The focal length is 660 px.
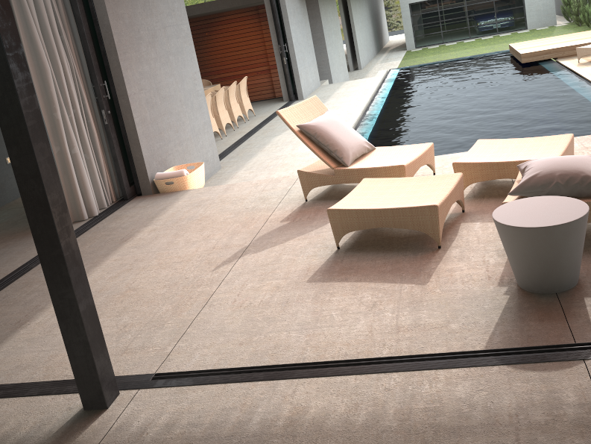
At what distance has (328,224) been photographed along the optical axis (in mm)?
5072

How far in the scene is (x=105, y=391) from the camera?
3.12m

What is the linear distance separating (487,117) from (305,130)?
4.52m

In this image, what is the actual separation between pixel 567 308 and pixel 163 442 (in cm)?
194

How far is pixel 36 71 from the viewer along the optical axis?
244 inches

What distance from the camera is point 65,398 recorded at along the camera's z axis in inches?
130

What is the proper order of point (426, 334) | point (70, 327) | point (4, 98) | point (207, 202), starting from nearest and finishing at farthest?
1. point (4, 98)
2. point (70, 327)
3. point (426, 334)
4. point (207, 202)

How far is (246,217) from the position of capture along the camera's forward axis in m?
5.69

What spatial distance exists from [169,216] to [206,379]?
3231 mm

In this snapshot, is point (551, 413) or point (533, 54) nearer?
point (551, 413)

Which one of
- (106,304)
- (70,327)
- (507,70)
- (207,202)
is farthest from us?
(507,70)

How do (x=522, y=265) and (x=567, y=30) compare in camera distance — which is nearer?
(x=522, y=265)

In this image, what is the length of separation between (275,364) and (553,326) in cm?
131

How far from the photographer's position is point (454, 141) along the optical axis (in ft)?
26.9

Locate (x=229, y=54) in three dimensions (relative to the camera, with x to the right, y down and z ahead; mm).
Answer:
(-1991, -5024, 19451)

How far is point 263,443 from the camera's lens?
2.64 m

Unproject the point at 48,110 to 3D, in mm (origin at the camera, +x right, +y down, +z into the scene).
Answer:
(-2364, -1064, 6296)

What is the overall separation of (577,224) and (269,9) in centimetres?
1231

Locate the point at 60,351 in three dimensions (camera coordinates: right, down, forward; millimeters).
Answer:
(-1331, 729, 3860)

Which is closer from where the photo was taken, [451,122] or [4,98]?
[4,98]

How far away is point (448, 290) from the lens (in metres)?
3.61

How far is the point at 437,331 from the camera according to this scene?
3.22 m

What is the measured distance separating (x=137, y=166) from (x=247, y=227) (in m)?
2.28
